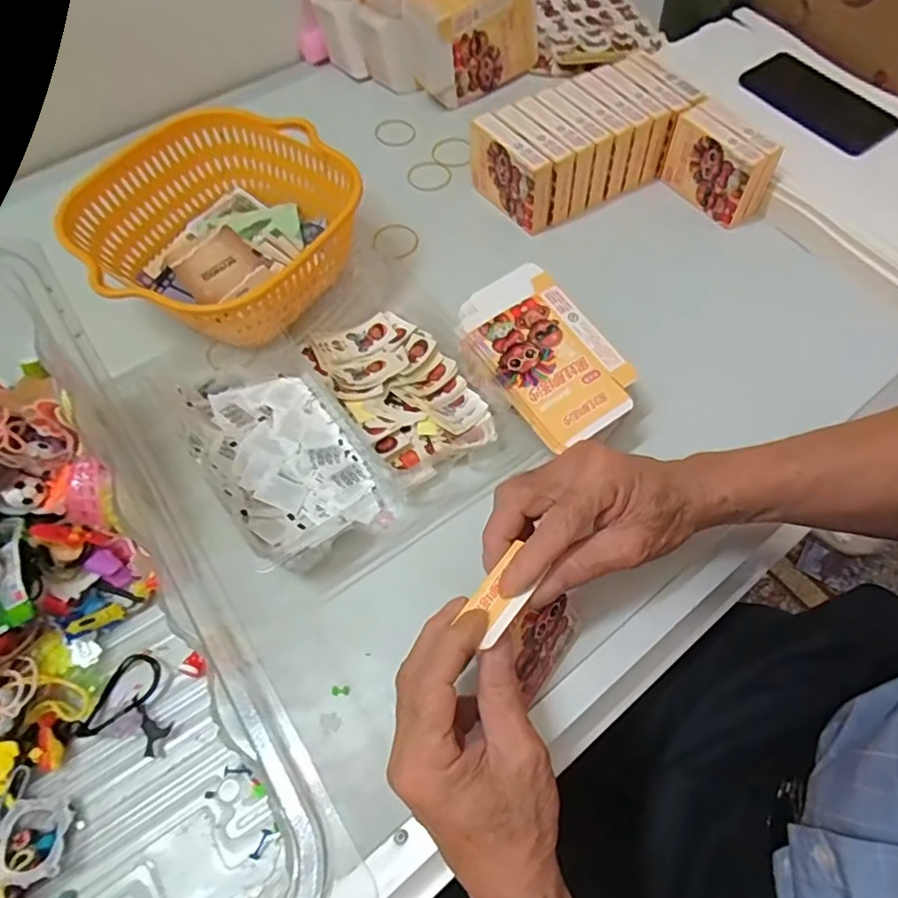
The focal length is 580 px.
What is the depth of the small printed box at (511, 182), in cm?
54.2
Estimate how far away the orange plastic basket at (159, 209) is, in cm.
48.7
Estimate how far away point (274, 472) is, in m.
0.40
